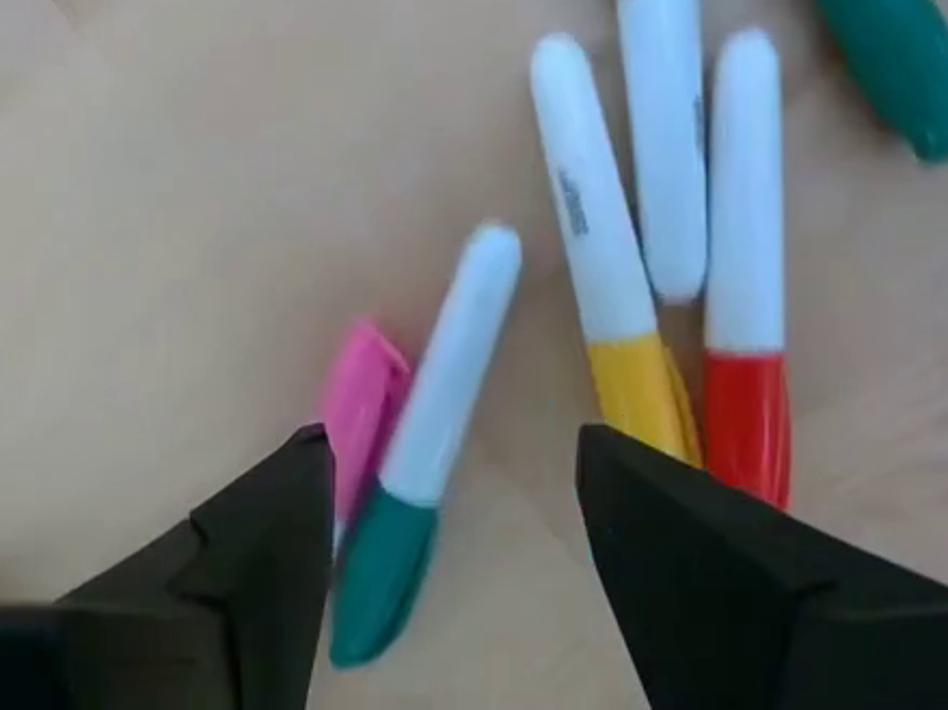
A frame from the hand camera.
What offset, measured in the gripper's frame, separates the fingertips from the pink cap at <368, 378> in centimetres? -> 1.3 to the left; 0.2 up; 2.2 forward
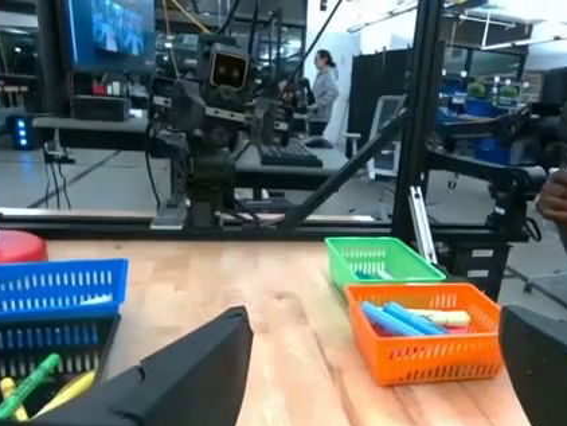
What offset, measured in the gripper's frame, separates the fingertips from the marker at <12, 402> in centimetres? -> 24.1 to the left; 15.7 down; 15.6 forward
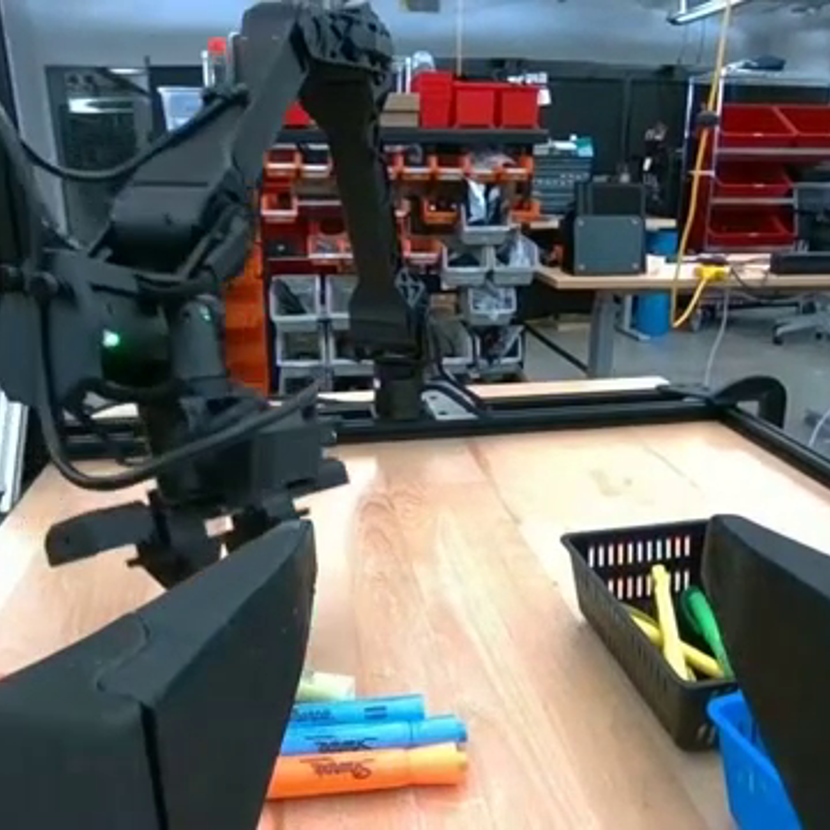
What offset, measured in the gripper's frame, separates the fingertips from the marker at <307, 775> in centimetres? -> 7.0 to the left; 22.3 down; 17.0 forward
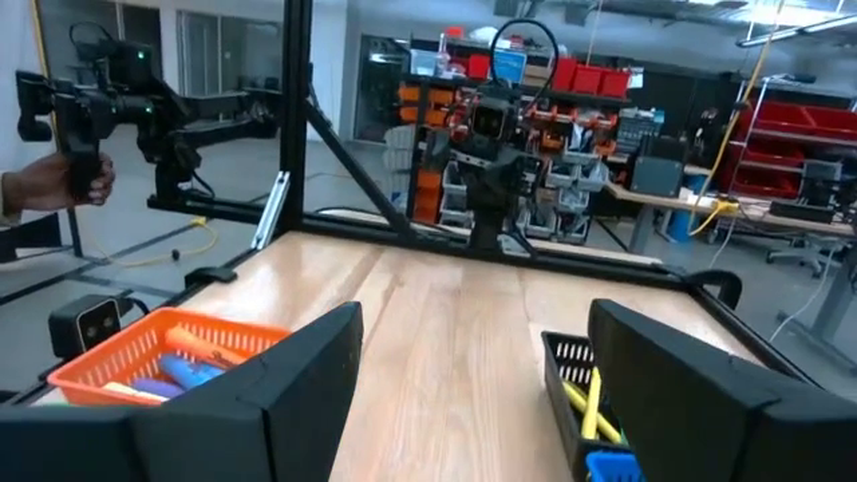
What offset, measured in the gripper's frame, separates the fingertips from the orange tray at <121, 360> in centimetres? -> 25.4 to the left; 14.8 down; 18.5 forward
